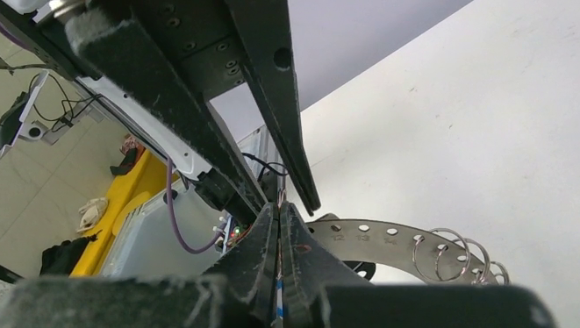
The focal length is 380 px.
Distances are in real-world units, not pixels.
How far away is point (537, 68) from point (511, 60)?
0.05m

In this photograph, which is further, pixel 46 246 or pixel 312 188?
pixel 46 246

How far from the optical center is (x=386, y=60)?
736 millimetres

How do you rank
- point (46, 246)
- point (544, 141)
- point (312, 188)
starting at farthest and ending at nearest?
point (46, 246)
point (544, 141)
point (312, 188)

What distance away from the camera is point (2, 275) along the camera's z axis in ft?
7.34

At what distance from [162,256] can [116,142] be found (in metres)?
3.11

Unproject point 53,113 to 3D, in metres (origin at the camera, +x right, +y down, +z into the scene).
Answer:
(-0.552, -0.117, 0.866)

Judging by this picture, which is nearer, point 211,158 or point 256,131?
point 211,158

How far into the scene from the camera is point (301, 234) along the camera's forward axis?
4.17 inches

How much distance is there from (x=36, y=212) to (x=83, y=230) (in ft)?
1.08

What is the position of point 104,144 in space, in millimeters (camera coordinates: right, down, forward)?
(-1686, -180, 3405)

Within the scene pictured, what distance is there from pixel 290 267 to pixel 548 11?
621mm

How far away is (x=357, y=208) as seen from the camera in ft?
1.66

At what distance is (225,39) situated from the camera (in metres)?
0.15

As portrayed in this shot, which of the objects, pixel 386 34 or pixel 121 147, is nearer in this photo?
pixel 386 34

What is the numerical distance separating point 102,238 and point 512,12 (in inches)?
100.11

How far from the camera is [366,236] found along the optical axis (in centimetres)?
17.4

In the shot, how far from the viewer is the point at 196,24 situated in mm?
138

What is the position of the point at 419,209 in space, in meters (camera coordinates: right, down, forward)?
(0.149, 0.052, 0.437)

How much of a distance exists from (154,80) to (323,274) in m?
0.09

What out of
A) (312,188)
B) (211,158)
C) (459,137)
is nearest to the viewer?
(211,158)

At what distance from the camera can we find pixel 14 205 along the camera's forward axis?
2.49 meters

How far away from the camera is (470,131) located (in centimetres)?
47.0
